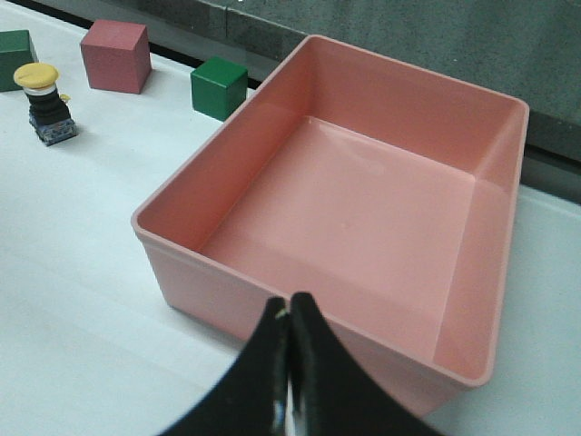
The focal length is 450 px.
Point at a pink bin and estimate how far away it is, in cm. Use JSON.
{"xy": [358, 185], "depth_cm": 48.3}
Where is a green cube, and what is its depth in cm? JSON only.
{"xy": [219, 81], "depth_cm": 50.4}
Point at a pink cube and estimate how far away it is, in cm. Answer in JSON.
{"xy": [113, 47], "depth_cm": 50.5}
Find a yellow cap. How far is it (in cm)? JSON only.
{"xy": [37, 74], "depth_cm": 42.6}
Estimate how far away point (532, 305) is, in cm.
41.0
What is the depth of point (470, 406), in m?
0.341
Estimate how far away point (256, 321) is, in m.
0.310
